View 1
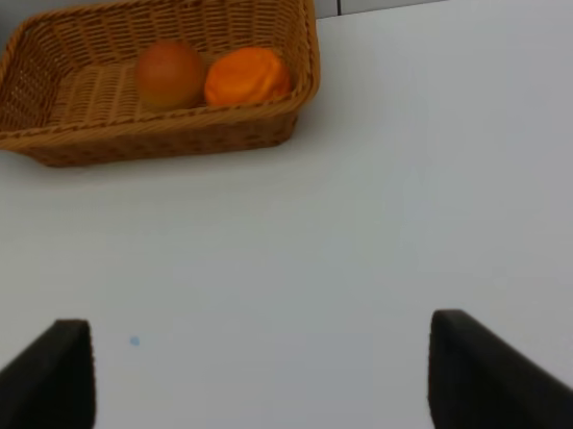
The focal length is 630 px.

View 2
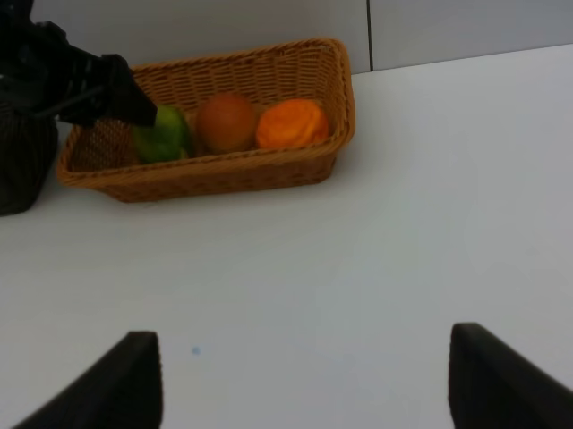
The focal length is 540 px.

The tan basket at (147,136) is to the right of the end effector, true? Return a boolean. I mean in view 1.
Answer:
False
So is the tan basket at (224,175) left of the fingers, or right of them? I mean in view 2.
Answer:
Left.
